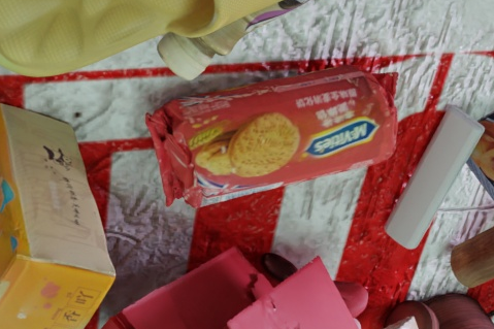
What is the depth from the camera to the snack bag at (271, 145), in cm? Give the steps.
Edges: (156, 159), (396, 110)
Real size across the view: about 16.9 cm
Size in pixels = sqrt((396 - 156)^2 + (159 - 110)^2) = 245 px
Focal length: about 950 px
Distance = focal length * real size / size in pixels = 950 * 16.9 / 245 = 65.5 cm
